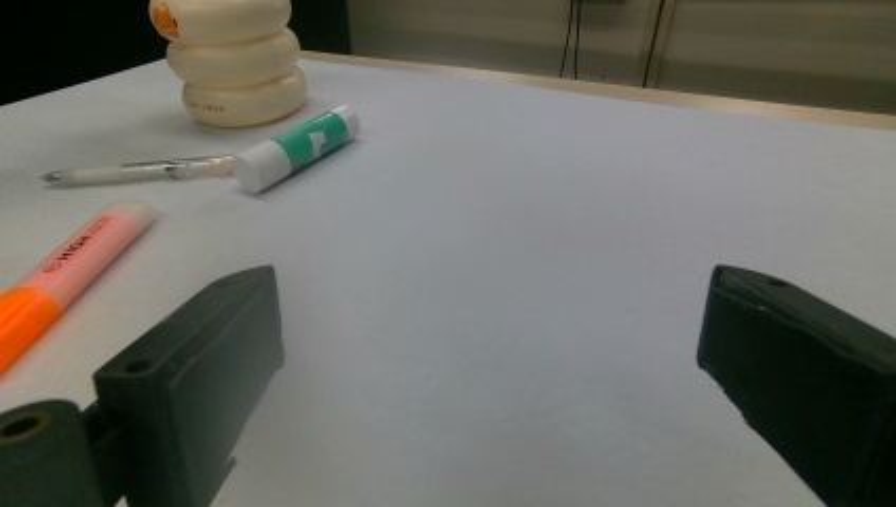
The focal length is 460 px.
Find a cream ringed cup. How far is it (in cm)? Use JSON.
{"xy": [229, 60], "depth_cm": 33.8}
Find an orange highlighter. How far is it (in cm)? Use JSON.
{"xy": [60, 271], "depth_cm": 21.0}
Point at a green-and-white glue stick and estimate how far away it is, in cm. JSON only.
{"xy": [296, 148], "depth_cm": 29.7}
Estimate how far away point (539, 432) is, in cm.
15.2
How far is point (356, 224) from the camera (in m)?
0.26
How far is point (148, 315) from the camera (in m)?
0.20
